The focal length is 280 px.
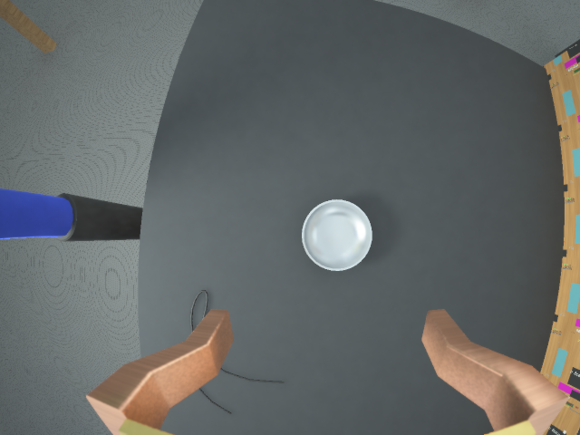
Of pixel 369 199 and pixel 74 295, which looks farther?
pixel 74 295

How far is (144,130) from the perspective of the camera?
1364 mm

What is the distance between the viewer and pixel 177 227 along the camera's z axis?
0.420 meters

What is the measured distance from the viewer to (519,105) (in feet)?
1.397

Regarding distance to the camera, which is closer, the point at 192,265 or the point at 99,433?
the point at 192,265

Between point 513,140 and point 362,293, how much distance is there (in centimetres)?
44.4

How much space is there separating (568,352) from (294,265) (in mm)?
638

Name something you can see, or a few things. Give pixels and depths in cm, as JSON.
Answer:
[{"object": "bowl", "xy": [336, 235], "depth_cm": 41.2}]

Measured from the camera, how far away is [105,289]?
4.324ft

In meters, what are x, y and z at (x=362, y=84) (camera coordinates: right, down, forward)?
(0.121, -0.231, 0.429)

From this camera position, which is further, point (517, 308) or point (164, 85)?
point (164, 85)

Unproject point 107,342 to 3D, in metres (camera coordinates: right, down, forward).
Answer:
(-1.116, 0.730, 1.301)

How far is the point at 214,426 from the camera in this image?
1.308 ft

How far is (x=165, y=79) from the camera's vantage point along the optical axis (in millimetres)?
1381

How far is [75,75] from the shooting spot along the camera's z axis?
1.403 metres

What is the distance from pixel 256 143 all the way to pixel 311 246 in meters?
0.181

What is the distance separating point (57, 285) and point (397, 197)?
6.482 ft

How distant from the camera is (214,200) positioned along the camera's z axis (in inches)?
16.58
